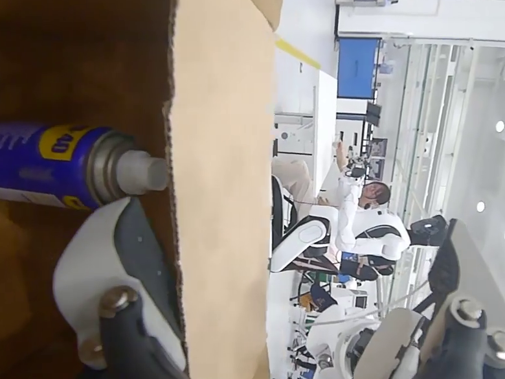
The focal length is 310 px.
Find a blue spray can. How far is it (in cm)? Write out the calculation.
Position in the image: (37, 166)
Opposite edges: (59, 207), (64, 124)
Span in the image = sqrt((64 - 59)^2 + (207 - 124)^2) = 83 px
Physical span: about 4.1 cm
Depth = focal length * physical span / span in the image = 310 * 4.1 / 83 = 15.3 cm
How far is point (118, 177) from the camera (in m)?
0.144
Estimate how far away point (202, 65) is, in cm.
10.9
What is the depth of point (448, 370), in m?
0.068
